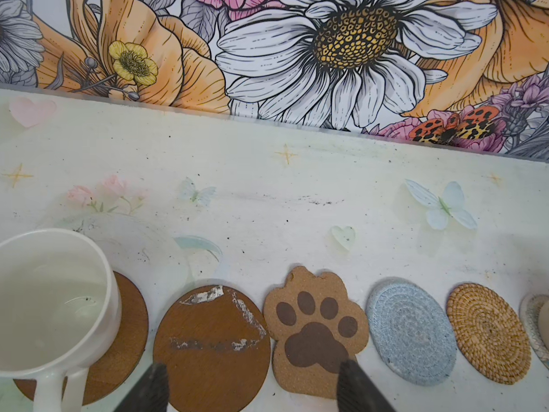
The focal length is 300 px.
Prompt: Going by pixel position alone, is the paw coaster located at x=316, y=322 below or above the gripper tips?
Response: Above

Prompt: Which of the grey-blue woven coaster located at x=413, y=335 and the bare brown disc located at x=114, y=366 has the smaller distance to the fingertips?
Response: The bare brown disc

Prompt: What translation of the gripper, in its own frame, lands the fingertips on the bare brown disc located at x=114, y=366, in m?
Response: Left 0.120 m / down 0.134 m / forward 0.106 m

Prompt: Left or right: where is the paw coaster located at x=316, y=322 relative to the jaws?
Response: Right

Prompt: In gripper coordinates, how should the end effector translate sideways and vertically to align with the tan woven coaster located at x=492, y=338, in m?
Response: Right 0.281 m / down 0.196 m

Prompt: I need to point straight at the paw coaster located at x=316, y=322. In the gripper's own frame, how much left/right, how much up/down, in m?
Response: Right 0.064 m / down 0.150 m

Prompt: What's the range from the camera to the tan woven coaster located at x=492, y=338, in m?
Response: 0.351 m

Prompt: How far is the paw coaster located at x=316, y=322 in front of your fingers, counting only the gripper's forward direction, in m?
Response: 0.167 m

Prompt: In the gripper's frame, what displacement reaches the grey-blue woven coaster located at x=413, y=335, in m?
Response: Right 0.175 m / down 0.175 m / forward 0.173 m

